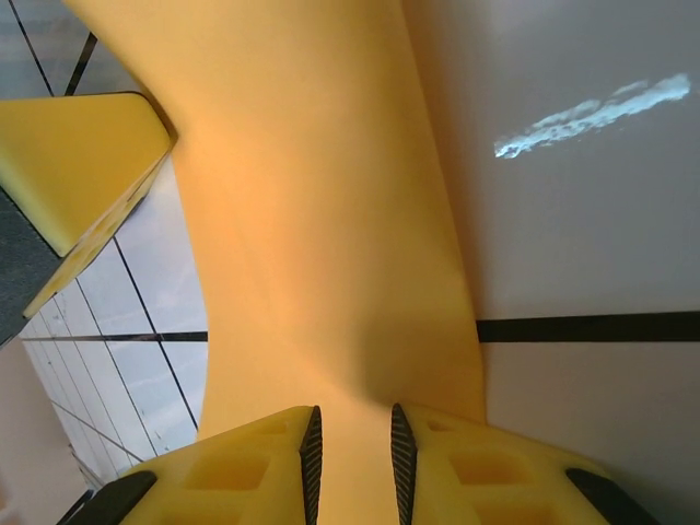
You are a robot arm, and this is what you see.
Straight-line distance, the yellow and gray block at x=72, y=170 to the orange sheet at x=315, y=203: 5.6 cm.
